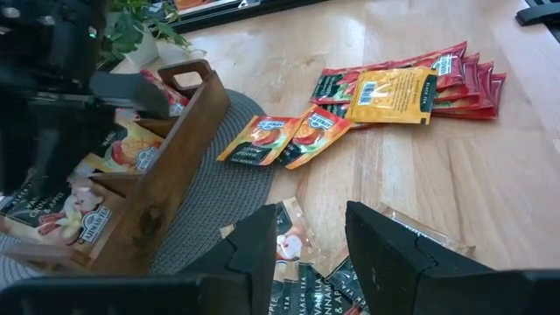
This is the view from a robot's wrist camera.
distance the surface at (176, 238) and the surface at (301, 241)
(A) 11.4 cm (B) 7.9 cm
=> (A)
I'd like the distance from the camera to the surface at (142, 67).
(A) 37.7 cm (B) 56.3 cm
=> (B)
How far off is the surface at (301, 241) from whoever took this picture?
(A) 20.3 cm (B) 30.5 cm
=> (A)
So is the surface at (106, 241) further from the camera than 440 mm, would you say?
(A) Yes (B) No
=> (B)
